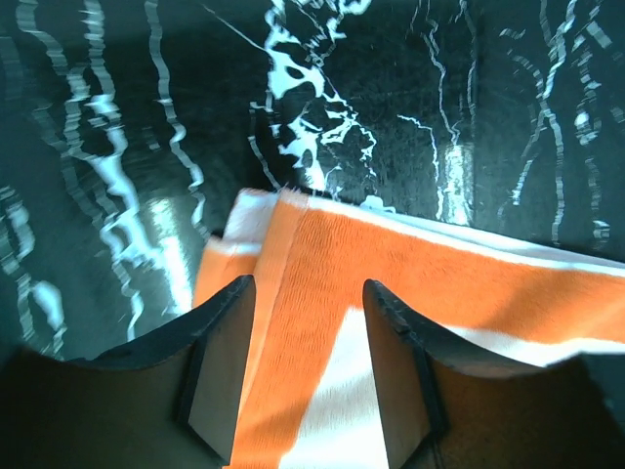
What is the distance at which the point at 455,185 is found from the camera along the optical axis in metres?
0.219

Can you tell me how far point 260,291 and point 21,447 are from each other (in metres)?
0.163

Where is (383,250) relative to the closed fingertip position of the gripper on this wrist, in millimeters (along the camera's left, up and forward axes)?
(-39, 13, 55)

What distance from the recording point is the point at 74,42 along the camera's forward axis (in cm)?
17.2

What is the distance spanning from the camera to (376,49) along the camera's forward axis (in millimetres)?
192

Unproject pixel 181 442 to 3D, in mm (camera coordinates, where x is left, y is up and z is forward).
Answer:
(25, -38, 70)

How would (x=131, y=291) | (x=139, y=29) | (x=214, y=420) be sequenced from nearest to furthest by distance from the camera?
(x=214, y=420) → (x=139, y=29) → (x=131, y=291)

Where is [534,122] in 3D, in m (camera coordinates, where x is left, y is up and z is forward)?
(-0.126, 0.066, 0.216)

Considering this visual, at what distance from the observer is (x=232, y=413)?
0.111 m

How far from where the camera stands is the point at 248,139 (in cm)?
19.5

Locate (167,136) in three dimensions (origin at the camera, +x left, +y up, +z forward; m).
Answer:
(0.073, 0.051, 0.189)

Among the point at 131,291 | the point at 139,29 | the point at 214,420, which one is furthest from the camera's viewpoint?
the point at 131,291

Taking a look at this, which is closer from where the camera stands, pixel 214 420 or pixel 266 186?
pixel 214 420

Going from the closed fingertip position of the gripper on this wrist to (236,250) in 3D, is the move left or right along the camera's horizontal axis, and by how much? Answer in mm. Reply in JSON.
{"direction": "left", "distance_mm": 39}

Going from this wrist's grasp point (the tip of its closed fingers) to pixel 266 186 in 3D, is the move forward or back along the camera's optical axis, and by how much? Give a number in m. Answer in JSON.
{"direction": "forward", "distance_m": 0.054}

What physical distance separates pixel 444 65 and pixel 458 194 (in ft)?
0.232

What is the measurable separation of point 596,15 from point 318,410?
266 millimetres

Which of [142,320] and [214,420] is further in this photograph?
[142,320]

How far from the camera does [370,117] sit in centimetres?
20.1

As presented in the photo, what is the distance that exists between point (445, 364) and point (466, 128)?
17.9 cm

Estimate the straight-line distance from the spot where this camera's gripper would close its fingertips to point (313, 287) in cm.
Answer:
5.2

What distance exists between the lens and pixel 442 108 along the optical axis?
206mm

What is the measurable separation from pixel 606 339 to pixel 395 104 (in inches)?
7.88

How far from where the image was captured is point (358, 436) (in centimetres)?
22.9

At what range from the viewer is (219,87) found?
0.186 m

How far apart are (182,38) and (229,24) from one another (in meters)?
0.023
